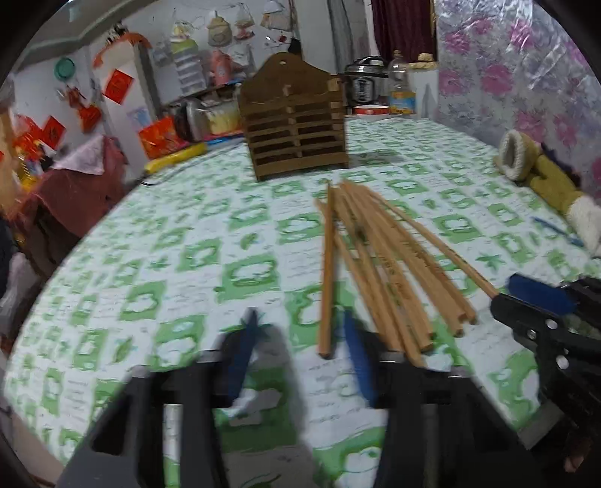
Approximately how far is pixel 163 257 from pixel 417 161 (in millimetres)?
375

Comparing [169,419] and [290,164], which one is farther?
[290,164]

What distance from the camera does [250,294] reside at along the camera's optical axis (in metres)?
0.15

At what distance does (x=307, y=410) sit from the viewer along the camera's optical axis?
0.289 feet

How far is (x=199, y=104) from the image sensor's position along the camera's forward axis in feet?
2.85

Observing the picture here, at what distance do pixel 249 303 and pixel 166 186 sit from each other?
0.41 metres

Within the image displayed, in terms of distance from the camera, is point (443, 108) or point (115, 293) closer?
point (115, 293)

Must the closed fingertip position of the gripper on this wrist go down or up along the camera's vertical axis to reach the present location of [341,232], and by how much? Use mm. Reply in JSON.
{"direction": "up", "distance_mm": 55}

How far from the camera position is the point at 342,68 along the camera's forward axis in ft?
5.64

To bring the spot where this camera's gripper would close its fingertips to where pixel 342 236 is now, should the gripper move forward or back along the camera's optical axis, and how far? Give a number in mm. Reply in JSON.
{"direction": "forward", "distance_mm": 59}

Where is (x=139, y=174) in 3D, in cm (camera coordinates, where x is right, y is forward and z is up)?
(-188.8, 209.2, 94.9)

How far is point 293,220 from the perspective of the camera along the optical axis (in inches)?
8.67

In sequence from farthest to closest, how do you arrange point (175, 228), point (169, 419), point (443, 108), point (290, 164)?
point (443, 108) > point (290, 164) > point (175, 228) > point (169, 419)

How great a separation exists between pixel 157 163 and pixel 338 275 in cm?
65.5

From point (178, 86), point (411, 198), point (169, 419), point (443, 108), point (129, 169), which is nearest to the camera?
point (169, 419)

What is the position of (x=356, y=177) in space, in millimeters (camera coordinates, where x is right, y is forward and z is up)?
(72, 286, 103)

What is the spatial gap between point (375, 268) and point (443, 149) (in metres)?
0.39

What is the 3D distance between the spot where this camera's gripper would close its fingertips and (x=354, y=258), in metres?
0.06

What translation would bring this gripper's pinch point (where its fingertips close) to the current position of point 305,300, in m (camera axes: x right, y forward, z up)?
(0.002, 0.011, 0.007)

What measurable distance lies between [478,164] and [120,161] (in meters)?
2.23

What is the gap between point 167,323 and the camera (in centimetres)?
13.8

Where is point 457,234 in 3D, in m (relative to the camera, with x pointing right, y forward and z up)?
(0.138, 0.170, 0.019)

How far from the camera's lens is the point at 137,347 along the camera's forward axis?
0.12m

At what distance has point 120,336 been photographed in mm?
128

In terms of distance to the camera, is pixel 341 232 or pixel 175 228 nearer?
pixel 341 232

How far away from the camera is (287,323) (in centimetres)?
13.0

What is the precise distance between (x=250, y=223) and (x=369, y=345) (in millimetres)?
175
